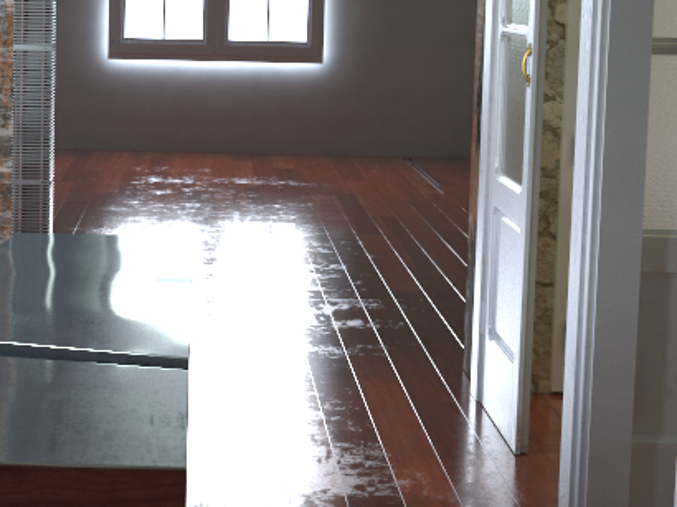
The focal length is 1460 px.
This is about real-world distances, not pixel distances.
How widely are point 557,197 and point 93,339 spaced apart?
2.46 m

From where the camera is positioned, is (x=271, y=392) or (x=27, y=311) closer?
(x=27, y=311)

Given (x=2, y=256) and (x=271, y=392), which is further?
(x=271, y=392)

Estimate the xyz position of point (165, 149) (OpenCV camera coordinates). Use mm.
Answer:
(-1279, -769, 10811)

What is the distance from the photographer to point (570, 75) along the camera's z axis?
15.2 feet

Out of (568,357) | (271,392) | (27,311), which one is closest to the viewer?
(27,311)

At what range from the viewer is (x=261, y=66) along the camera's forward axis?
10.8 metres

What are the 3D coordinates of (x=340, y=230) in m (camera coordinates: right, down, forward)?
(0.01, -0.12, 7.71)

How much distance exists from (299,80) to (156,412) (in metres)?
8.76

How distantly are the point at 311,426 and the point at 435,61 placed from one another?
684 cm

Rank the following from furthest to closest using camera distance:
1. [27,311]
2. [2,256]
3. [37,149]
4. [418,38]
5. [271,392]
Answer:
[418,38] → [271,392] → [37,149] → [2,256] → [27,311]

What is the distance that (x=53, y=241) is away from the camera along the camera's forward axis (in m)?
3.48

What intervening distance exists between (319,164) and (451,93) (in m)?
1.25

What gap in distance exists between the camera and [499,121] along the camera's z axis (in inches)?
176

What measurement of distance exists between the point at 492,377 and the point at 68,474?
2699 millimetres

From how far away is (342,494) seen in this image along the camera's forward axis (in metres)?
3.82

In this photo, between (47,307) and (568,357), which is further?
(568,357)

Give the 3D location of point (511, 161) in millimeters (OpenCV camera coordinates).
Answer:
(498, -273, 4346)

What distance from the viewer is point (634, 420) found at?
12.0ft

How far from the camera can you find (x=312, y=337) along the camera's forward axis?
5417 millimetres

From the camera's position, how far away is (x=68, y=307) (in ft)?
9.22

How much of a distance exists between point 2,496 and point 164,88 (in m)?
8.97

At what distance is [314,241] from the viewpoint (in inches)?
289
